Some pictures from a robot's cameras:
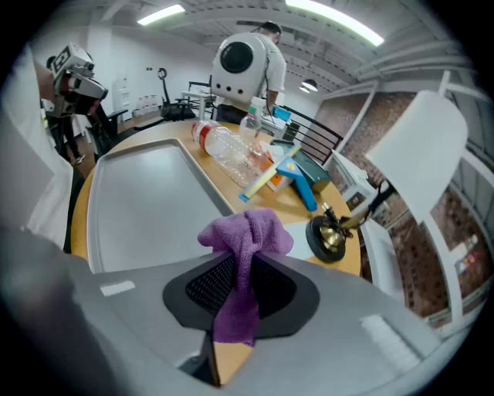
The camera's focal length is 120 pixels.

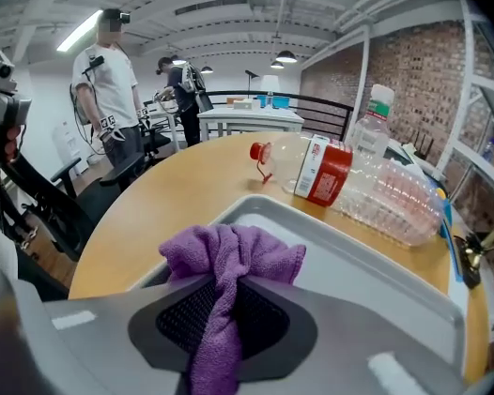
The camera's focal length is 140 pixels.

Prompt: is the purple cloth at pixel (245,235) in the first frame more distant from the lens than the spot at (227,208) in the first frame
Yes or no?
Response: no

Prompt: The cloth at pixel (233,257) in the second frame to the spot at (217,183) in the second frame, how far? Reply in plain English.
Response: Around 0.180 m.

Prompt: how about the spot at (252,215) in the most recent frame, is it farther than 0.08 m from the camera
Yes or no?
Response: yes

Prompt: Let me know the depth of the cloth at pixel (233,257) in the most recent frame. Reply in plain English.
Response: The depth is 0.102 m.

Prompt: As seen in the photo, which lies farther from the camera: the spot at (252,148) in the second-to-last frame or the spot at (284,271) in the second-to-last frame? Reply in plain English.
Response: That's the spot at (252,148) in the second-to-last frame.

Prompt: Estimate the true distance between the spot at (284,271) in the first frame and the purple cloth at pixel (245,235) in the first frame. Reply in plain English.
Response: Roughly 0.050 m.

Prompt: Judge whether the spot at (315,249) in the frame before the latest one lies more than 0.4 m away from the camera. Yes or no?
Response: no

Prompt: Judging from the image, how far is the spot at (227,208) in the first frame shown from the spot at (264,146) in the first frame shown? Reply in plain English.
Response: Best guess: 0.236 m.

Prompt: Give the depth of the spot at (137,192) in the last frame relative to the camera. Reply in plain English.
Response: 0.223 m from the camera.

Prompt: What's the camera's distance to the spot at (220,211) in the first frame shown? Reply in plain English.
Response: Approximately 0.234 m.

